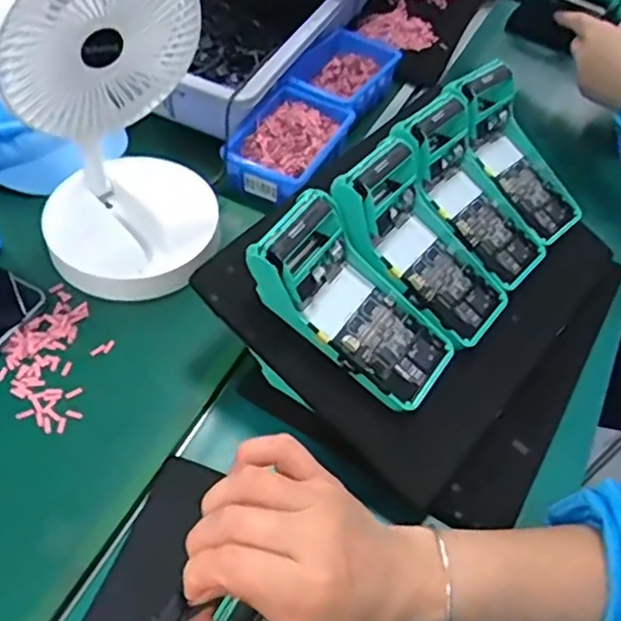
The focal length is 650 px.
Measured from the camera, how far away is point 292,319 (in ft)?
1.619

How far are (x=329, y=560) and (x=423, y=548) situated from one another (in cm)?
8.5

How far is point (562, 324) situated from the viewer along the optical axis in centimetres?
59.6

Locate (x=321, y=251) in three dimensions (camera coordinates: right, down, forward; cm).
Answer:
(0.9, -4.5, 50.0)

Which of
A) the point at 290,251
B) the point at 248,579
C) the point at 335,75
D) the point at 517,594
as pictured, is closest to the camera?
the point at 248,579

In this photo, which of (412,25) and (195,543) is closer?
(195,543)

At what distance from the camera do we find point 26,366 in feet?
1.784

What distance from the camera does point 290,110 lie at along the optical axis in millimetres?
745

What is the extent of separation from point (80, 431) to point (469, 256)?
35.1cm

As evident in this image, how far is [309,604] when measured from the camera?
30.7cm

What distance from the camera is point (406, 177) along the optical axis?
545mm

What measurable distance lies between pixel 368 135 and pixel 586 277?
1.099 ft

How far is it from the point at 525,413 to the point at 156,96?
40.8 centimetres

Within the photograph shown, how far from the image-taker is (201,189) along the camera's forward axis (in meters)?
0.644

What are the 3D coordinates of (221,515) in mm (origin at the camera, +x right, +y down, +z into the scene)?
(-44, 101, 319)

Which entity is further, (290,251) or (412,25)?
(412,25)

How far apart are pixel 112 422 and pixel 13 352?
108 millimetres

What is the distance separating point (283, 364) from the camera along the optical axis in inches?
19.68

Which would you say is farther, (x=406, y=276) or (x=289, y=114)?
(x=289, y=114)

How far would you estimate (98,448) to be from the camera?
1.676 feet

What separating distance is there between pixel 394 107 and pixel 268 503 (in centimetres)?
65.6

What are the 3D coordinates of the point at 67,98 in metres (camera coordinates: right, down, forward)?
(-0.183, -0.160, 0.502)

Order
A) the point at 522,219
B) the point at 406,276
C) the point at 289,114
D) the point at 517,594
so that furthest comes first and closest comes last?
the point at 289,114, the point at 522,219, the point at 406,276, the point at 517,594
